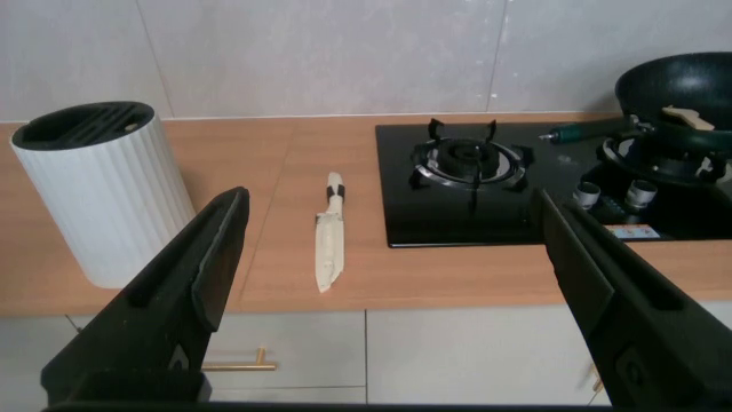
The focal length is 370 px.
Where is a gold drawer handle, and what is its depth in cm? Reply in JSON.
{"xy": [260, 365], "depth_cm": 52.5}
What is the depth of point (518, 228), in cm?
54.4
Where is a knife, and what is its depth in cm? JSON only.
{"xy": [328, 219], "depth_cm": 55.4}
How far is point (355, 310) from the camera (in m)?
0.447
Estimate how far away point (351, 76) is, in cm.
83.6
